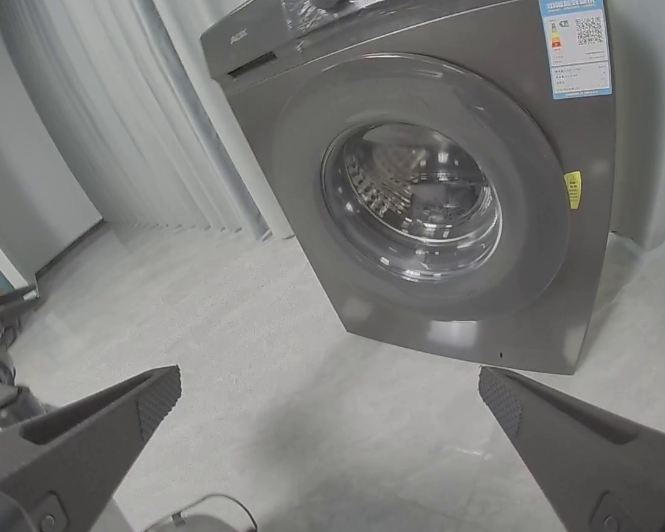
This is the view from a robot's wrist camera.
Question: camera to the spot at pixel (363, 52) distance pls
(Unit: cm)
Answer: 34.0

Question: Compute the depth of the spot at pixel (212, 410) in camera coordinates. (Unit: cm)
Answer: 90.2

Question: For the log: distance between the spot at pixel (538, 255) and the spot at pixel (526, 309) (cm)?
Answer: 16.9

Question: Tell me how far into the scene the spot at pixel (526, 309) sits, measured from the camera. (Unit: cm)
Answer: 51.8

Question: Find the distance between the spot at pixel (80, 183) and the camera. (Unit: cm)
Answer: 284.9

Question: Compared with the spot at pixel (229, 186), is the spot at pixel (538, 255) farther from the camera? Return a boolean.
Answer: false

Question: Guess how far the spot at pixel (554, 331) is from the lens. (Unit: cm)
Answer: 51.9

